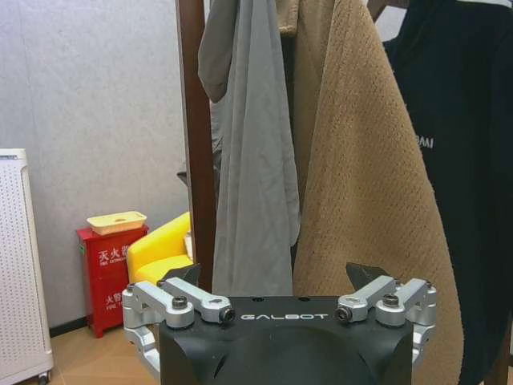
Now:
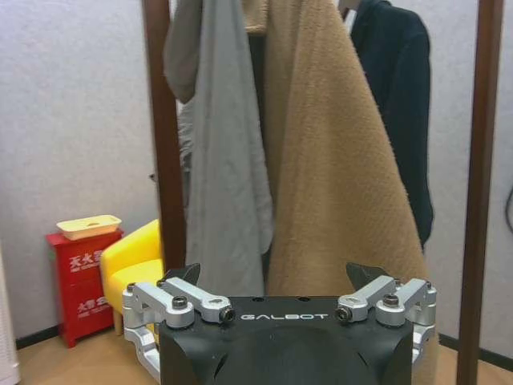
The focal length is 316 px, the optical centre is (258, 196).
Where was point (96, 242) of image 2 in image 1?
[123, 237]
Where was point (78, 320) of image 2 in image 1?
[106, 312]
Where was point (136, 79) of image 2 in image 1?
[162, 79]
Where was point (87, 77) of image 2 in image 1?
[116, 78]
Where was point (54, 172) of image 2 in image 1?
[85, 169]
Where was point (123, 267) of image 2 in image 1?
[148, 262]
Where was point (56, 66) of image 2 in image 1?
[87, 68]
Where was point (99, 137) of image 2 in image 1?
[127, 136]
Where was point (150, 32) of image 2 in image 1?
[183, 34]
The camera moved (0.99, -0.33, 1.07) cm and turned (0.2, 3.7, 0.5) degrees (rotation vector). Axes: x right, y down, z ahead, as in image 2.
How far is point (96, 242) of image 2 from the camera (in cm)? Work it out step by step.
Match in image 1: (123, 237)
Lens distortion: small
With the camera's turn undone = (123, 237) rotated by (-0.2, -3.7, -0.5) degrees = (98, 241)
Shift in x = 98 - 96 = 2 px, too small to triangulate
Depth by eye ≈ 170.8 cm
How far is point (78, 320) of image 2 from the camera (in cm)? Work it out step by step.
Match in image 1: (106, 312)
Lens distortion: small
With the camera's turn undone = (106, 312) rotated by (-0.2, -3.7, -0.5) degrees = (81, 319)
Shift in x = 81 - 78 = 3 px, too small to triangulate
Depth by eye ≈ 168.0 cm
